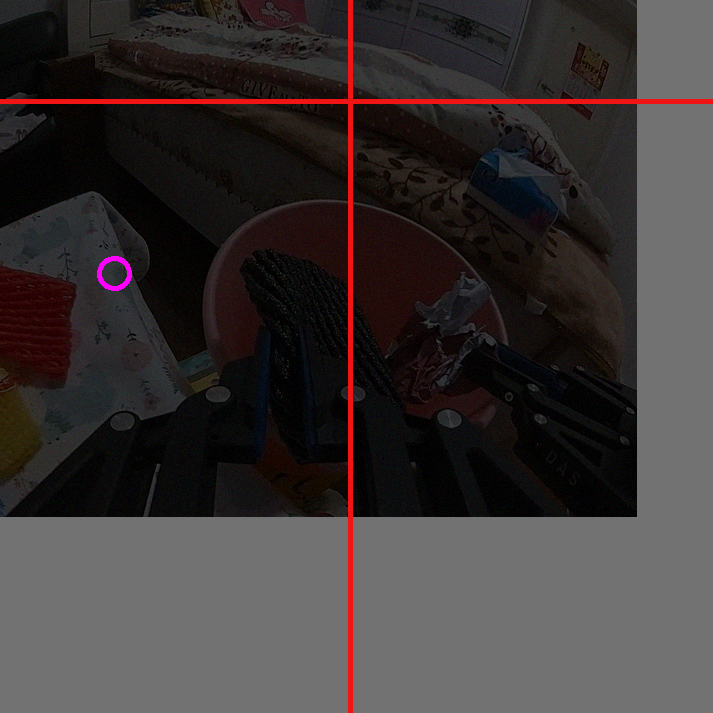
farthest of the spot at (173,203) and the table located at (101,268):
The spot at (173,203).
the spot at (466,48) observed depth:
1860 millimetres.
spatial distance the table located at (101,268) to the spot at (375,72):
537 millimetres.
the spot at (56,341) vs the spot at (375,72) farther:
The spot at (375,72).
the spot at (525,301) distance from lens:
359 millimetres.
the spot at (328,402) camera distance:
76 millimetres.
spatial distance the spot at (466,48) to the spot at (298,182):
2378 millimetres.
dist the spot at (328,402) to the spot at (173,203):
888 millimetres.
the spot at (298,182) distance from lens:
529 millimetres.
